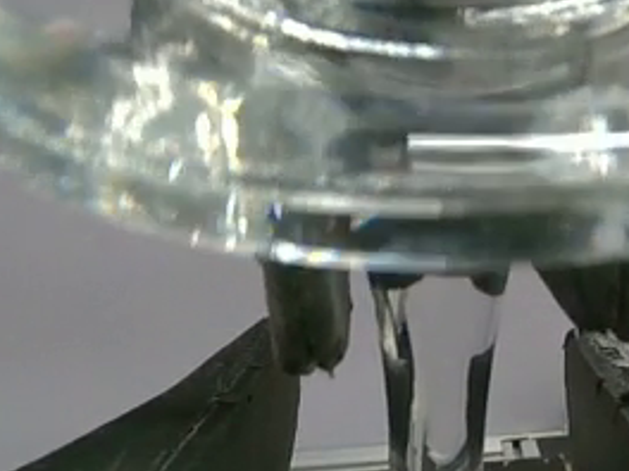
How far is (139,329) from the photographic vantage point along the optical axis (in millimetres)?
892

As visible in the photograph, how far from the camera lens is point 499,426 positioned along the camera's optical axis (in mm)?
942

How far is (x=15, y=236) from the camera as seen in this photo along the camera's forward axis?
84.1 centimetres

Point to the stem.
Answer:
(432, 429)

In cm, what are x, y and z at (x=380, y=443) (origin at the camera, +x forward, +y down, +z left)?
(92.0, 20.6, -6.6)

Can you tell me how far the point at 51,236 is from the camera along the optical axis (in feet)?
2.759

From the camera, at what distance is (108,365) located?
0.915m

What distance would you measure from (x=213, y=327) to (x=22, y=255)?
0.584 ft

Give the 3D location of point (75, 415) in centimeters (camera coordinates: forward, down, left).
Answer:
(95.0, 17.6, 23.1)

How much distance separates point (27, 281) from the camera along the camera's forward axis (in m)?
0.866

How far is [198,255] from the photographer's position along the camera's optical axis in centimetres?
84.9

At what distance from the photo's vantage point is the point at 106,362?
0.914m
